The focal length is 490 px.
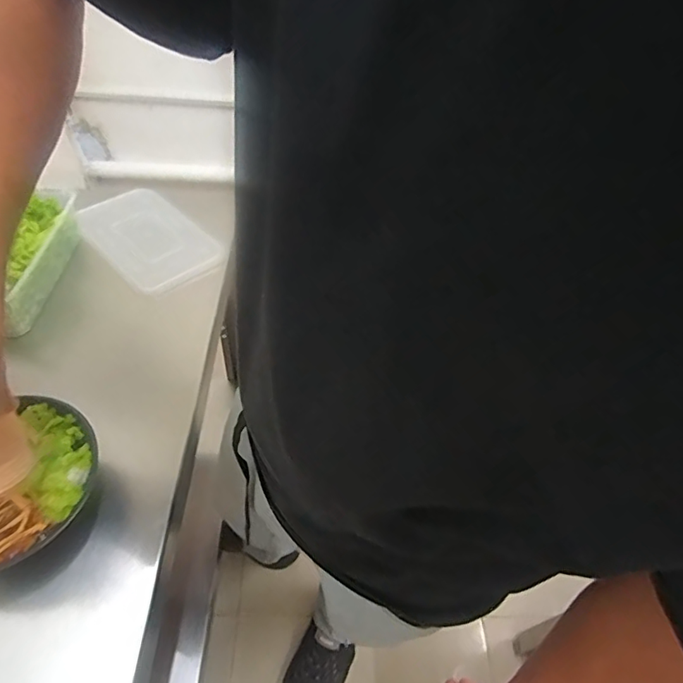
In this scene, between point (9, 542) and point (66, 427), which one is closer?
point (9, 542)

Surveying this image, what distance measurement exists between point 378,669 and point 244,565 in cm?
38.9

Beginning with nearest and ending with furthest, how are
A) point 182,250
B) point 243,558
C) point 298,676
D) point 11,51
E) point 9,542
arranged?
1. point 11,51
2. point 9,542
3. point 182,250
4. point 298,676
5. point 243,558

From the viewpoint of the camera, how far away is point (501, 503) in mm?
388

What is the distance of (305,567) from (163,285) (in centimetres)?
83.5

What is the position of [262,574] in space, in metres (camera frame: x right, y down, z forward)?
(-0.192, 0.568, 1.203)

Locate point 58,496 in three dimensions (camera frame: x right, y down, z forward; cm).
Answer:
(-27.2, 14.9, 47.4)

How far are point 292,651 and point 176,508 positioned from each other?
2.624ft

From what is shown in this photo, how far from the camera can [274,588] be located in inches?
47.14

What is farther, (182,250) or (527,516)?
(182,250)

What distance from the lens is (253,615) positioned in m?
1.160

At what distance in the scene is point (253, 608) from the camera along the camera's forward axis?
1.166m

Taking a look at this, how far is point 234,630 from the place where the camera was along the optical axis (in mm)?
1130

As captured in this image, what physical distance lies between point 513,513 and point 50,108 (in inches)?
16.77

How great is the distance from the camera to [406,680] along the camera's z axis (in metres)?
1.119

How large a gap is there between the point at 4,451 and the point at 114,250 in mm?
446

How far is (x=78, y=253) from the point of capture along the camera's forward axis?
771 mm

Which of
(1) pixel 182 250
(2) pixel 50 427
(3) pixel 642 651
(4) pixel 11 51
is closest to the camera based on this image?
(4) pixel 11 51

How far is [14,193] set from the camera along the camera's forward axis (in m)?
0.309

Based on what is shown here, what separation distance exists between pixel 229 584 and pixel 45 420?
81.9cm

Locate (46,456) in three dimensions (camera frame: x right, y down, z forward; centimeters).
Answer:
(-29.8, 11.6, 49.8)

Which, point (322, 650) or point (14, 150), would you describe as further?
point (322, 650)

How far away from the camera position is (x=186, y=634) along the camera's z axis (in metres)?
0.906
